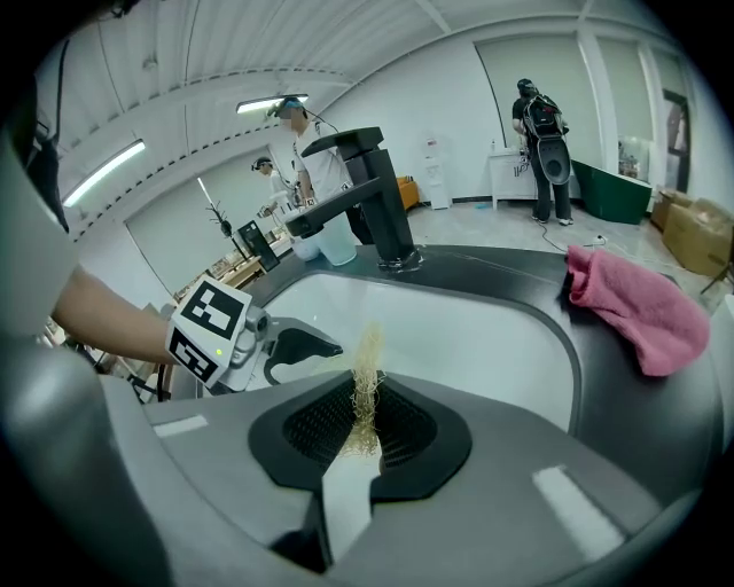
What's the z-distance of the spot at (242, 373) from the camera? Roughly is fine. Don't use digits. fourteen centimetres
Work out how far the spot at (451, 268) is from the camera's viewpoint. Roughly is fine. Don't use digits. twenty centimetres
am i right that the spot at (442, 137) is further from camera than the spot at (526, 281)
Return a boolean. true
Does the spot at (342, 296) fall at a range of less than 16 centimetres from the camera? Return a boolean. false
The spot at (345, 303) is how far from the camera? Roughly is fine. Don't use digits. thirty centimetres
